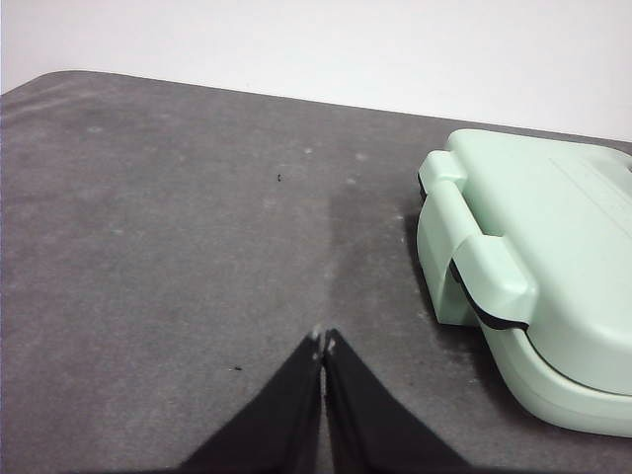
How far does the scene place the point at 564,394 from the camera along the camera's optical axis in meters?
0.21

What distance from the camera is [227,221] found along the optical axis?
37.5 cm

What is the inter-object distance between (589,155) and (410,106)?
372 mm

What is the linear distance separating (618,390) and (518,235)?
89 millimetres

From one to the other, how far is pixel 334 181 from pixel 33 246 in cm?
27.0

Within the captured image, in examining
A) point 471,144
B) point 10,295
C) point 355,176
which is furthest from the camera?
point 355,176

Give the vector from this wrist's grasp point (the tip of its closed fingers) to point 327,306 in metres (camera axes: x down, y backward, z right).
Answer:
(0.018, -0.182, 0.002)

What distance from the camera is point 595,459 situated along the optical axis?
23.3 cm

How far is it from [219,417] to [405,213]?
0.26m

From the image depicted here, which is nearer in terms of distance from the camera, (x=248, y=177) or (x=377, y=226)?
(x=377, y=226)

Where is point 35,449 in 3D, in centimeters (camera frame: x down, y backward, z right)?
(9.6, -20.1, -12.9)

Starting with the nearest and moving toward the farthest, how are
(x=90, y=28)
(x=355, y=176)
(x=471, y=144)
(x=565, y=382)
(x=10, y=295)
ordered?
(x=565, y=382), (x=10, y=295), (x=471, y=144), (x=355, y=176), (x=90, y=28)

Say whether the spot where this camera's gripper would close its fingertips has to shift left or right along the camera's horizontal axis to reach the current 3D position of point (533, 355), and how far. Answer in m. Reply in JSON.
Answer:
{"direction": "right", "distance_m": 0.100}

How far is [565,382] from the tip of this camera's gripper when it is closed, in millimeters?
142

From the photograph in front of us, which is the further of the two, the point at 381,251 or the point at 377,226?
the point at 377,226

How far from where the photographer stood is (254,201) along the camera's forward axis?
407mm

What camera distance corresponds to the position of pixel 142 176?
0.42 m

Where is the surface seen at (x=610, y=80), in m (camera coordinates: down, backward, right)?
(-0.239, -0.683, 0.436)

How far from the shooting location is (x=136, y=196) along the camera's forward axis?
1.275ft

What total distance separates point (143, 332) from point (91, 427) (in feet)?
0.20

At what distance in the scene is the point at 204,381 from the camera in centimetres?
24.3

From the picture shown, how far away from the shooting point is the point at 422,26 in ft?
2.08

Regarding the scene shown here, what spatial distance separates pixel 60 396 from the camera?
8.86 inches

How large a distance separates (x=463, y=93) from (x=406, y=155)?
0.717ft

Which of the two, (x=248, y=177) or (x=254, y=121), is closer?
(x=248, y=177)

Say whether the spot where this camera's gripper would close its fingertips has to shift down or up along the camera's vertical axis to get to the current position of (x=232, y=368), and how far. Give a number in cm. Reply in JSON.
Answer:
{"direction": "down", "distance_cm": 4.4}

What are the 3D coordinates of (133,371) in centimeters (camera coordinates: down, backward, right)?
(7.2, -24.2, -10.2)
